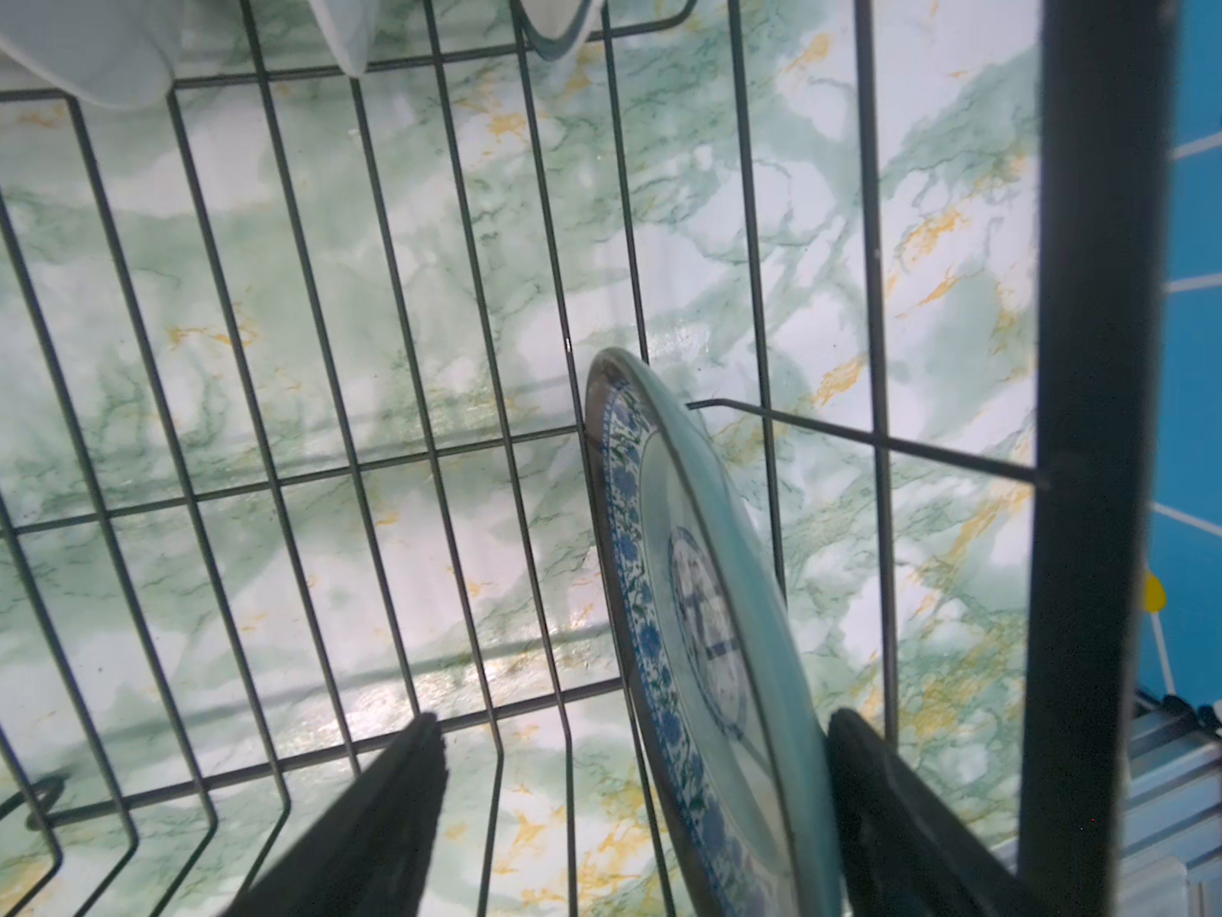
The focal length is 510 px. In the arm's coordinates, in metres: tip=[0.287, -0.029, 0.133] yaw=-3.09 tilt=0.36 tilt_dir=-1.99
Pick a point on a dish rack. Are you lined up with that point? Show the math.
Dish rack: at (1105, 43)
Spot straight below the gripper: (575, 535)
Offset right in the image: about 0.052 m
Offset up in the image: about 0.100 m
Image right, in the arm's axes = (cos(yaw), sin(yaw)) = (cos(-3.09), sin(-3.09)) = (-0.999, -0.052)
Image up, in the arm's axes = (-sin(yaw), cos(yaw)) = (0.052, -0.999)
Move = offset right * image right + offset up * image up = 0.052 * (-0.999, -0.052) + 0.100 * (0.052, -0.999) = (-0.047, -0.103) m
Goal = tip + move = (0.287, -0.029) + (-0.047, -0.103) = (0.240, -0.132) m
Distance to move = sqrt((-0.047)^2 + (-0.103)^2) = 0.113 m
Lined up (within 0.02 m)? 0.113 >= 0.02, so no
